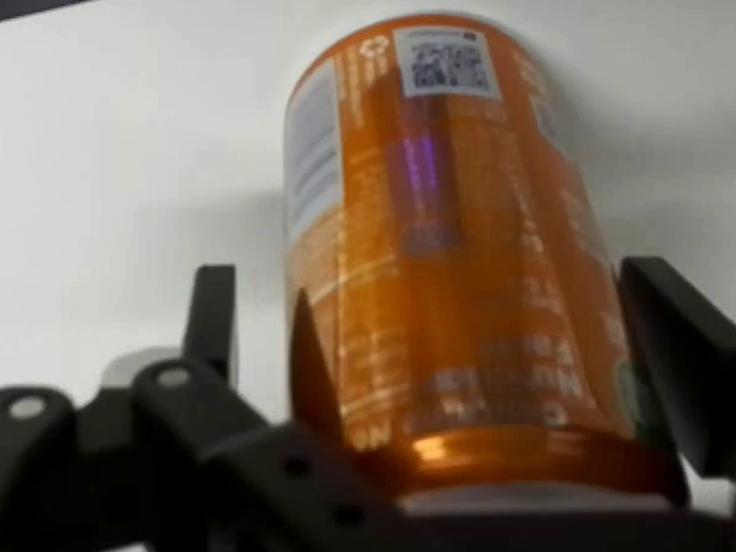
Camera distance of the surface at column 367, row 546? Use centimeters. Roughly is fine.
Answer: 8 cm.
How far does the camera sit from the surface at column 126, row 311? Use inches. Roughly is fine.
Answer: 9 in.
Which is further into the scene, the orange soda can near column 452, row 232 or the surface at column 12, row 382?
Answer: The surface at column 12, row 382.
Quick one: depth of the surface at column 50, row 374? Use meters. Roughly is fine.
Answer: 0.25 m.
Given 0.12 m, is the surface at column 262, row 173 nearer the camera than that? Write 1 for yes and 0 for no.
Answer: 0
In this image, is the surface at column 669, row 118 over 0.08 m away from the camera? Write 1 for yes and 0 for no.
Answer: 1
